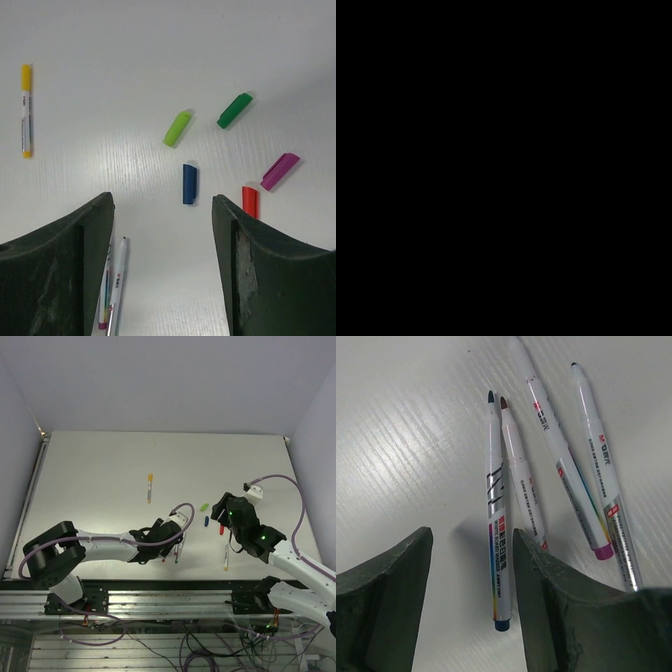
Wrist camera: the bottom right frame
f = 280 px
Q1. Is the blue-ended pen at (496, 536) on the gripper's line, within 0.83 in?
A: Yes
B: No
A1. A: Yes

